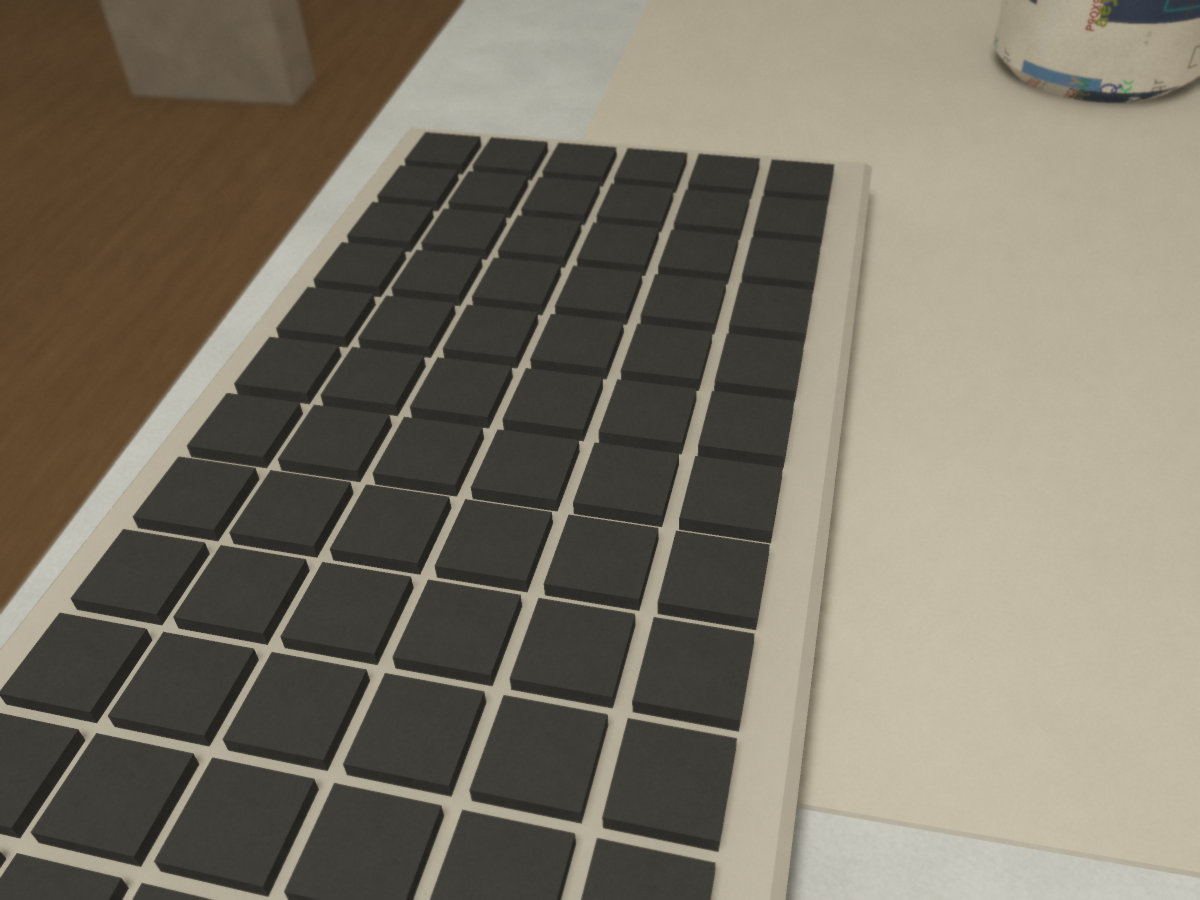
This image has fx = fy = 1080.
line length pixel x=219, y=452 to the keyboard located at x=467, y=554: 5.7 cm
range to pixel x=219, y=452: 20.5 cm
greater camera distance (pixel x=280, y=238, the keyboard located at x=467, y=554): pixel x=280, y=238
lens-to-pixel x=837, y=501 distance: 21.2 cm
